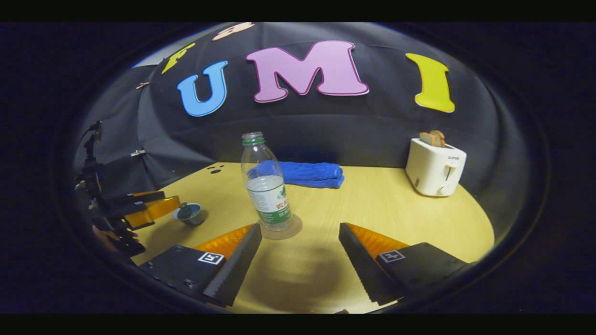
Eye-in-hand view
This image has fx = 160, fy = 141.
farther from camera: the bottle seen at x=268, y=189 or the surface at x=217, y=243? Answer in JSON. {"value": "bottle seen at x=268, y=189"}
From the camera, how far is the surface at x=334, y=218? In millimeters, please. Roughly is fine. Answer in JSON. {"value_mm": 310}
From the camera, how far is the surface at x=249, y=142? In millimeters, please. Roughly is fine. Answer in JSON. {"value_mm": 234}
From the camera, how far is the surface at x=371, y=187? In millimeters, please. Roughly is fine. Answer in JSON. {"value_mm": 419}
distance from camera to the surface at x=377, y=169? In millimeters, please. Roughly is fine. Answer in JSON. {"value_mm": 551}
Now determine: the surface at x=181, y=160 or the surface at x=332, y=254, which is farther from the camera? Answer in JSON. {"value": "surface at x=181, y=160"}
